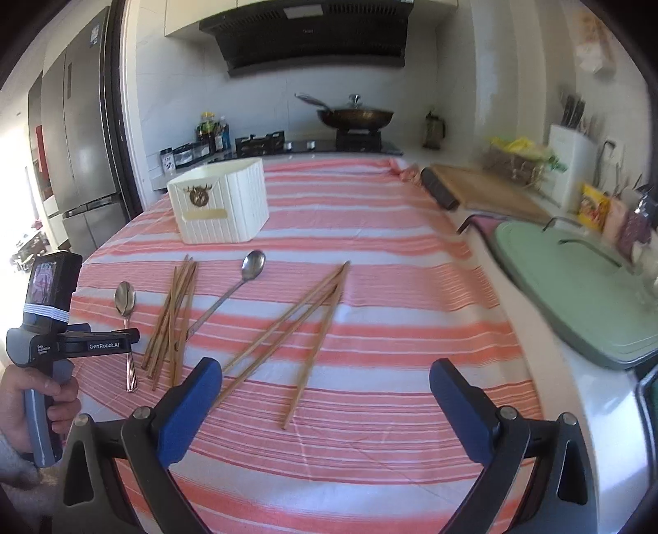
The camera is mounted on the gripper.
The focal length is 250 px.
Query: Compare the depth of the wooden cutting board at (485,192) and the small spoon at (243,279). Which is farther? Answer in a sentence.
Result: Between the wooden cutting board at (485,192) and the small spoon at (243,279), the object deeper in the scene is the wooden cutting board.
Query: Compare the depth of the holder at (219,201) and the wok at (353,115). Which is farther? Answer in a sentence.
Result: Between the holder at (219,201) and the wok at (353,115), the object deeper in the scene is the wok.
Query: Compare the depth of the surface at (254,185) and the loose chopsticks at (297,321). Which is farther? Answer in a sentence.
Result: Between the surface at (254,185) and the loose chopsticks at (297,321), the object deeper in the scene is the surface at (254,185).
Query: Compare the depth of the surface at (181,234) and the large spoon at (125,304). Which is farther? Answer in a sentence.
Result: Between the surface at (181,234) and the large spoon at (125,304), the object deeper in the scene is the surface at (181,234).
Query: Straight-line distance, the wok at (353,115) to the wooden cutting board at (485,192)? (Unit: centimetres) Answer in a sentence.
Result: The direct distance between the wok at (353,115) and the wooden cutting board at (485,192) works out to 60.5 cm.
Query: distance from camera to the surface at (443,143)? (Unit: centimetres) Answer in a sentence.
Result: The surface at (443,143) sits 94.6 cm from the camera.
